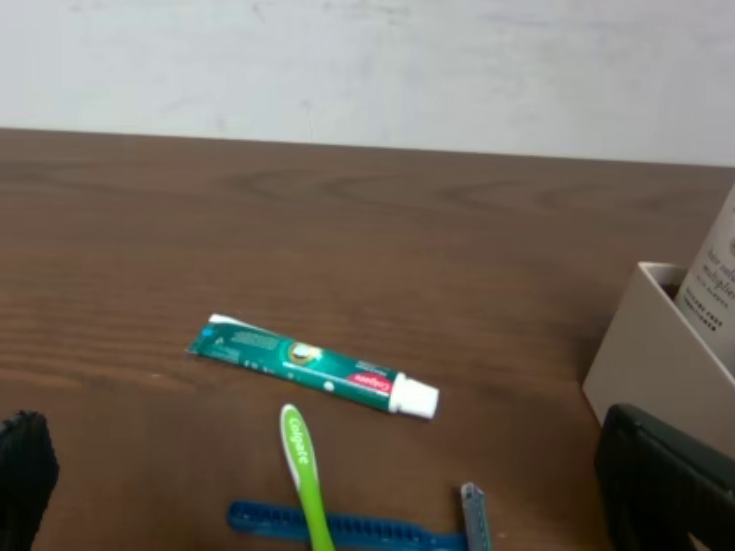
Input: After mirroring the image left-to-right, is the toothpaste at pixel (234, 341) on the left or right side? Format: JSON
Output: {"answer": "right"}
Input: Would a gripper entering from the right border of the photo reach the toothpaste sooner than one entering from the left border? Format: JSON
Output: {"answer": "no"}
